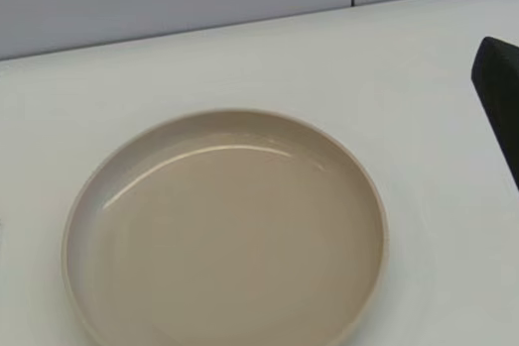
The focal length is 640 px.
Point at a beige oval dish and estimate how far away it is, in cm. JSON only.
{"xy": [225, 249], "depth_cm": 43.8}
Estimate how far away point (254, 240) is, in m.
0.440
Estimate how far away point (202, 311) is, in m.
0.408
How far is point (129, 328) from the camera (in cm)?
40.2
